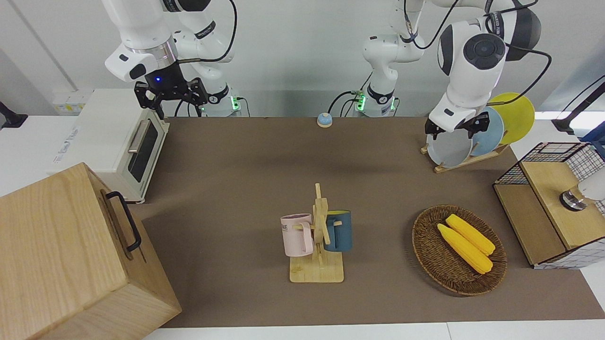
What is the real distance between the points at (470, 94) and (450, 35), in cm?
13.3
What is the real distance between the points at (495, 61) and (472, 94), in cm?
7.9
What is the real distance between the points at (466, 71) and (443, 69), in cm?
9.2
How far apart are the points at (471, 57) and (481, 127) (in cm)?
28.9
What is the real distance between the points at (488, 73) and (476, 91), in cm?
4.9
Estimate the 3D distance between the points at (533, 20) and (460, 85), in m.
0.175
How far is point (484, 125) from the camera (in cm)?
75.3
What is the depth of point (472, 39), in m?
0.545
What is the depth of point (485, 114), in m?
0.734
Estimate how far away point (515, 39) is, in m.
0.573
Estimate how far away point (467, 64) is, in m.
0.547
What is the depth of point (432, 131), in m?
0.815
